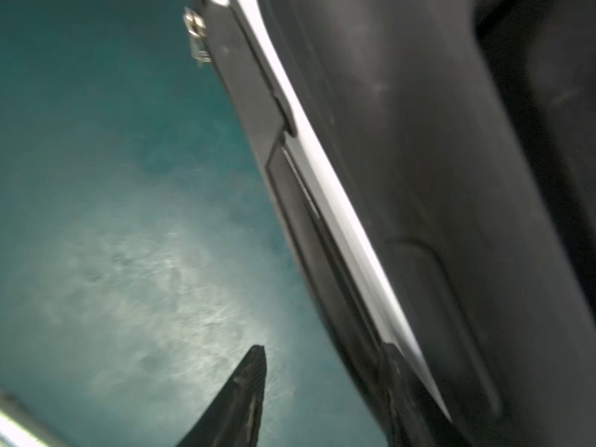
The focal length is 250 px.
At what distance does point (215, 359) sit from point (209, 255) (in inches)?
3.85

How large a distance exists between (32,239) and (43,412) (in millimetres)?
146

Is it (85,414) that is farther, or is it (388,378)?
(85,414)

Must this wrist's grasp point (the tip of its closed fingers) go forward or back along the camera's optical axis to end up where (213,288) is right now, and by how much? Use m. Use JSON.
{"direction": "forward", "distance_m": 0.165}

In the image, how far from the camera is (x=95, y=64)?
25.3cm

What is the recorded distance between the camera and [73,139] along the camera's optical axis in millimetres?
248

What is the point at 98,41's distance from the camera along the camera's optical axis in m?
0.254

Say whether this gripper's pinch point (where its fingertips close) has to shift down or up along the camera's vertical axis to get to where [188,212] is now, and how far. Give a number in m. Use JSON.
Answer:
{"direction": "up", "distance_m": 0.061}

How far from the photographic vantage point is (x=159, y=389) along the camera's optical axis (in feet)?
0.823

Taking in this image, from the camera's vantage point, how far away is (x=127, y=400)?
0.247 metres

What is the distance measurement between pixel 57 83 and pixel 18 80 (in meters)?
0.031

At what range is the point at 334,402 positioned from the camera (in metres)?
0.272

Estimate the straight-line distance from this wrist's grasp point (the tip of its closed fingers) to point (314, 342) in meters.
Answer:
0.190

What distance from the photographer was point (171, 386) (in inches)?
9.93

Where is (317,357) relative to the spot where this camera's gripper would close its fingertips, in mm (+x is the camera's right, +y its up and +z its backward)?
(16, -85, -176)

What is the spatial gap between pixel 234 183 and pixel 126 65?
15.0 cm

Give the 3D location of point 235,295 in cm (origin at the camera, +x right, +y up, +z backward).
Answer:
(-6.3, -6.9, -26.3)

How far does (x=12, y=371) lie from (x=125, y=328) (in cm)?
9.5

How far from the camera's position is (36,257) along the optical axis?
0.242 metres

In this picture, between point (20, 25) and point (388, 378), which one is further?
point (20, 25)

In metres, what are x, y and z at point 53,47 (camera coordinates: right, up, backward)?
(-0.232, 0.156, -0.249)

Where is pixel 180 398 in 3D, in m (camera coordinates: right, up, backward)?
(-0.115, -0.160, -0.253)

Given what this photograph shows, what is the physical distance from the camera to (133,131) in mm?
255

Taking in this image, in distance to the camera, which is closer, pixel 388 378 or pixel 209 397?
pixel 388 378

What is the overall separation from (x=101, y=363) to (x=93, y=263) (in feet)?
0.287
